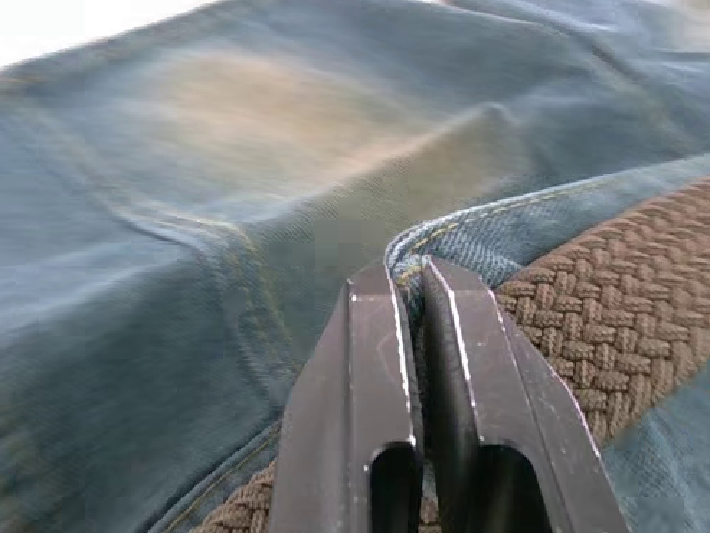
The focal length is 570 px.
| closest between point (275, 330) and point (270, 18) | point (275, 330) |
| point (331, 356) → point (549, 46) length | 10.1 in |
| depth reading for point (0, 154) | 8.3 in |
| point (549, 46) distance to camera | 10.8 in |
